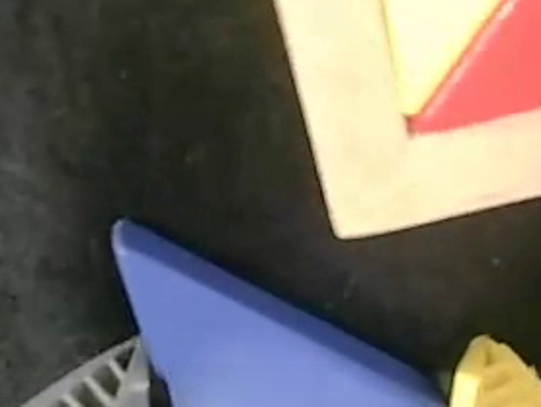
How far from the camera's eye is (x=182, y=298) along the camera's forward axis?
0.106m

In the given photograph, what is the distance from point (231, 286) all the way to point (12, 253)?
0.091 ft

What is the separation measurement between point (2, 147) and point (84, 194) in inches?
0.43

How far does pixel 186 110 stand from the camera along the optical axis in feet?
0.332

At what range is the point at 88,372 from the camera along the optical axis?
0.108 m

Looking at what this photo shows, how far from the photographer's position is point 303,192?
0.107m

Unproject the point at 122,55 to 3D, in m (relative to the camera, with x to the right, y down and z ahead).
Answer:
(-0.016, -0.016, 0.098)

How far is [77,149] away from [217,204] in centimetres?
1.8

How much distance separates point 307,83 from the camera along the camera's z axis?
0.309 ft

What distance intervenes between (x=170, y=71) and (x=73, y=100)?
1.2 centimetres

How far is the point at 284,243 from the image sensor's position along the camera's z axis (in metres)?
0.110

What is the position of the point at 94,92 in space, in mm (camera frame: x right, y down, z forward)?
(-20, -12, 100)

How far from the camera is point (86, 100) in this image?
0.328ft

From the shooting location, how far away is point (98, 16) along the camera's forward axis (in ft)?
0.314

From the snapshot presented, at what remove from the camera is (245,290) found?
109mm

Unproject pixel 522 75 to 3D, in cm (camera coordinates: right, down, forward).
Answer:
(2.6, -1.3, 9.3)

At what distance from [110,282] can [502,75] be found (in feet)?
0.174
